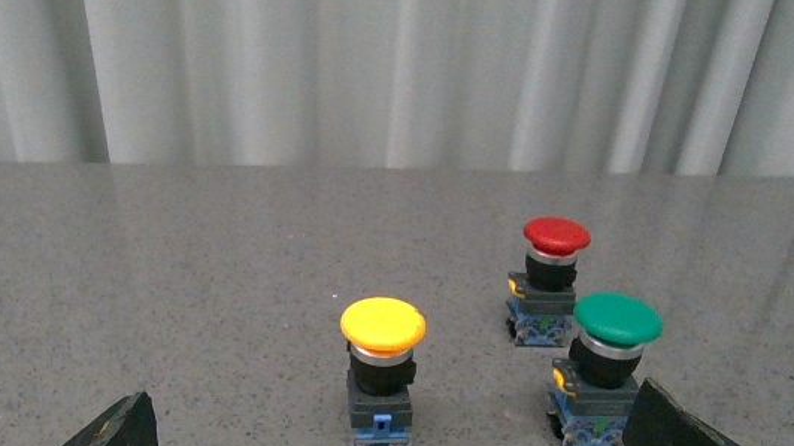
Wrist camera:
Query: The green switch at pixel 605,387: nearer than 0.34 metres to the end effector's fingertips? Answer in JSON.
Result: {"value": true}
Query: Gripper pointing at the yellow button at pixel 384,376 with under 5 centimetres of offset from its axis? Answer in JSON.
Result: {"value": false}
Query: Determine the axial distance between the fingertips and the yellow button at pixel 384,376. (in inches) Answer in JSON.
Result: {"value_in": 5.2}
